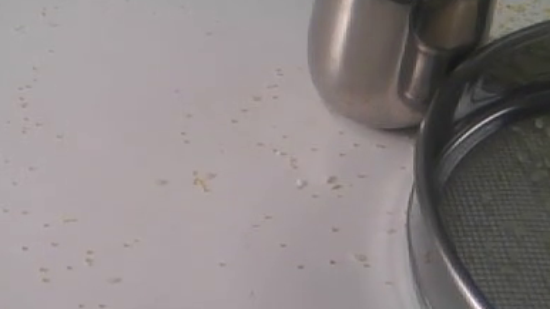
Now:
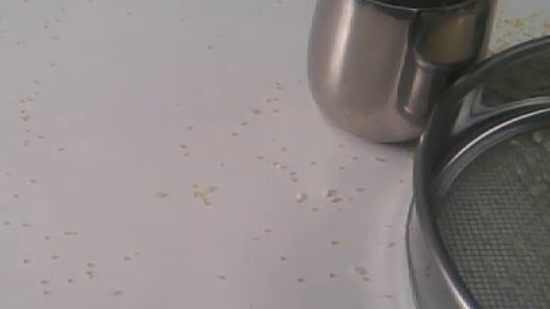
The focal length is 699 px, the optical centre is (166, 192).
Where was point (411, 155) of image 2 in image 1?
[412, 142]
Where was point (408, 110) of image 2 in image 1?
[409, 96]
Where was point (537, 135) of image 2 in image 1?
[539, 121]
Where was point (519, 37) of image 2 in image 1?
[521, 23]
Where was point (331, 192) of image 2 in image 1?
[331, 179]
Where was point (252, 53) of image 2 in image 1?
[252, 39]
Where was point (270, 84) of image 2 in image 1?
[269, 71]
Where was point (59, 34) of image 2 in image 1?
[57, 21]
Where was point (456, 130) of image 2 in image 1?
[457, 116]
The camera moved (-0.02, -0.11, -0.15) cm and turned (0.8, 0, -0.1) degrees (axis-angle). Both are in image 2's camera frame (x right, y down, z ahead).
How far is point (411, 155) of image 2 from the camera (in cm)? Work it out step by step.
In image 1: (412, 142)
Lens distortion: small
Without the rotation = (412, 142) rotated by (-0.8, 0, 0.1) degrees = (412, 152)
Shift in y = 152 - 155 = -3 px, too small to triangulate
Estimated depth ≈ 32.4 cm
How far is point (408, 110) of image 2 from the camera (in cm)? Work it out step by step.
In image 1: (409, 96)
Lens distortion: small
Without the rotation = (409, 96) rotated by (-0.8, 0, 0.1) degrees = (409, 106)
Shift in y = 106 - 110 = -4 px, too small to triangulate
Estimated depth ≈ 29.8 cm
